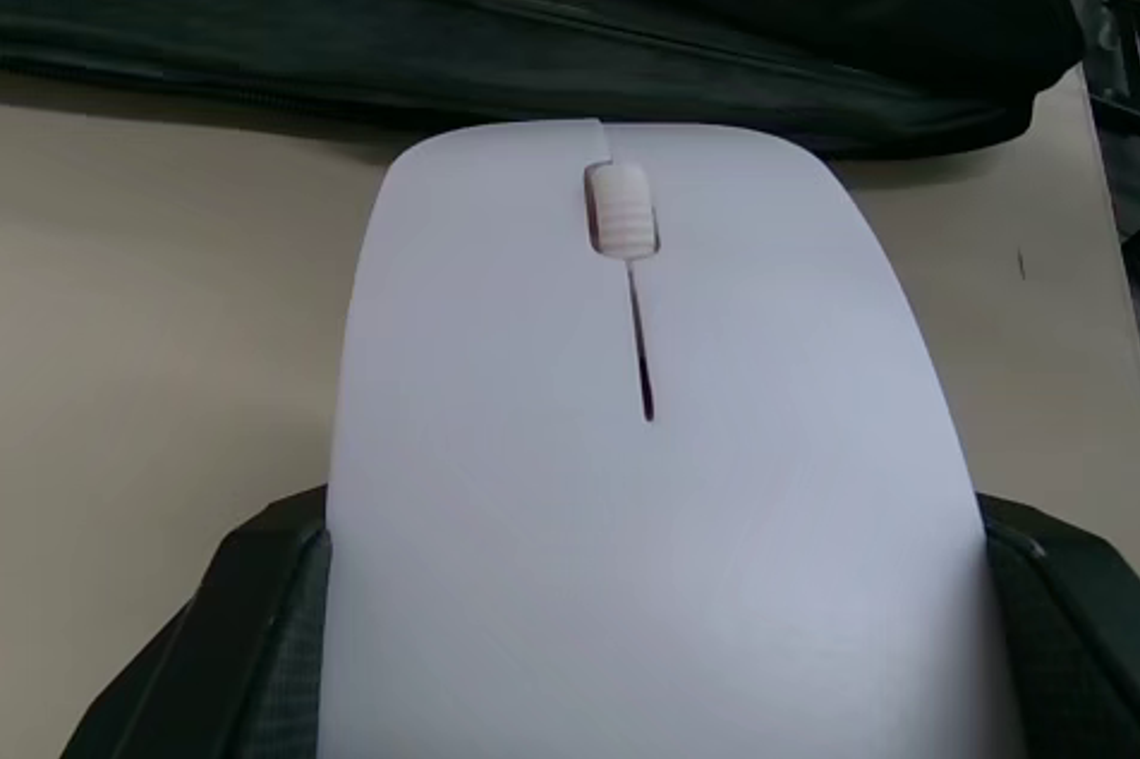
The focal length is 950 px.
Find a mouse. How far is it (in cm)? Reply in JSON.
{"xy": [671, 719], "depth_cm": 7.0}
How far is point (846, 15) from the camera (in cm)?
23.5
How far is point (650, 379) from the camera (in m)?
0.085
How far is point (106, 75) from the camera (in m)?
0.218
